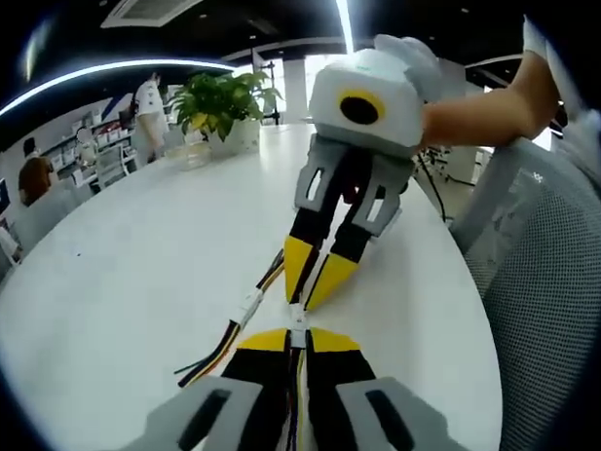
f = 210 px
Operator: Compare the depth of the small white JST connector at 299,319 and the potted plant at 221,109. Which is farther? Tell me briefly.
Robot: The potted plant, by depth.
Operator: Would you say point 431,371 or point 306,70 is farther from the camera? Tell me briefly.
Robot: Point 306,70.
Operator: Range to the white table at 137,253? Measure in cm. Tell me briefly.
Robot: The camera is 21.8 cm from the white table at 137,253.
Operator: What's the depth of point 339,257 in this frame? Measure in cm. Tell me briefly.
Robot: 13.7 cm.
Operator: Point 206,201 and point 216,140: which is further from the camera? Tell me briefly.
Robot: The farther one is point 216,140.
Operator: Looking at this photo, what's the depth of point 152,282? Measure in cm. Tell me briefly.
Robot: About 17.4 cm.
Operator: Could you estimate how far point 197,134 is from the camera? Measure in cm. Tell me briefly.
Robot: Depth: 58.8 cm.
